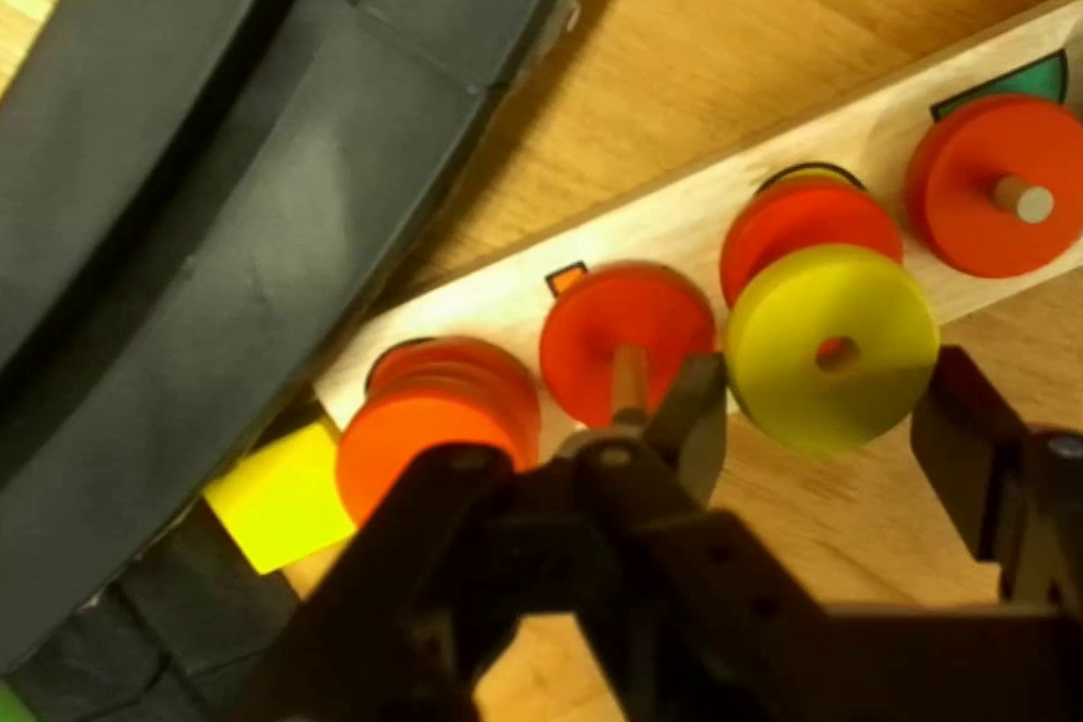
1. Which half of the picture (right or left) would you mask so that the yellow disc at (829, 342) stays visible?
Left.
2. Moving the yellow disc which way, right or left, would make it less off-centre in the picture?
Left.
